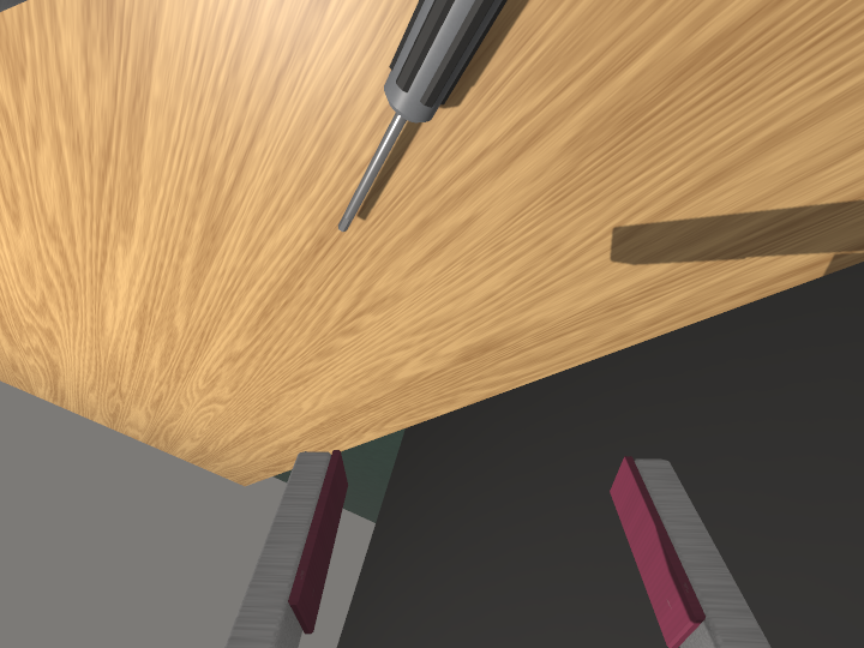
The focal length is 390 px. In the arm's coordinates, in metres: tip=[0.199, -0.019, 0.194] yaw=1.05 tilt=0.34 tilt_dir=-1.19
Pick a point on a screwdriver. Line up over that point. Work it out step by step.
Screwdriver: pixel (426, 71)
Where the gripper would land: (519, 230)
Offset right in the picture ~ -0.039 m
Offset up in the picture ~ 0.073 m
Picture right, in the arm's axes = (cos(yaw), sin(yaw)) = (cos(1.05), sin(1.05)) = (0.498, 0.867)
Picture up, in the arm's axes = (-sin(yaw), cos(yaw)) = (-0.867, 0.498)
Move = offset right * picture right + offset up * picture up = -0.039 * (0.498, 0.867) + 0.073 * (-0.867, 0.498) = (-0.083, 0.003) m
New position = tip + move = (0.199, -0.019) + (-0.083, 0.003) = (0.116, -0.016) m
Distance to move = sqrt((-0.083)**2 + 0.003**2) = 0.083 m
Lined up before moving (within 0.02 m)? 0.083 >= 0.02, so no
